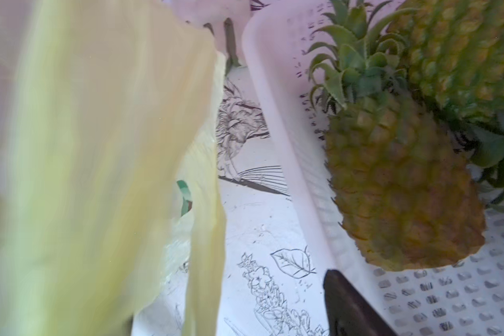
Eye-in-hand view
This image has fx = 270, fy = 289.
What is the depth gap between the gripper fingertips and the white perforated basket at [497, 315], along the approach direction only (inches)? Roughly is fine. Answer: Around 3 inches.
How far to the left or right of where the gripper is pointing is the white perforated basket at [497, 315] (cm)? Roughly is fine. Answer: 22 centimeters right.
